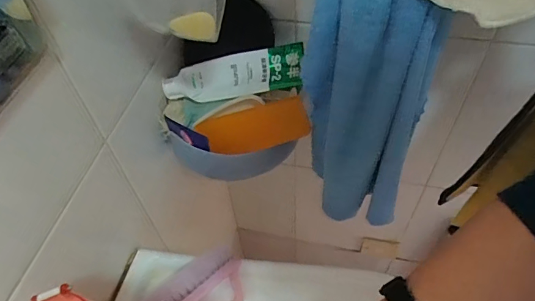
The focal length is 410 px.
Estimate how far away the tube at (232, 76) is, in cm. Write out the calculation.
Edges: (162, 89), (301, 64)
Real size ≈ 18.2 cm
Size in pixels = √((301 − 162)² + (89 − 64)²) = 141 px
Depth = focal length × real size / size in pixels = 410 × 18.2 / 141 = 52.9 cm
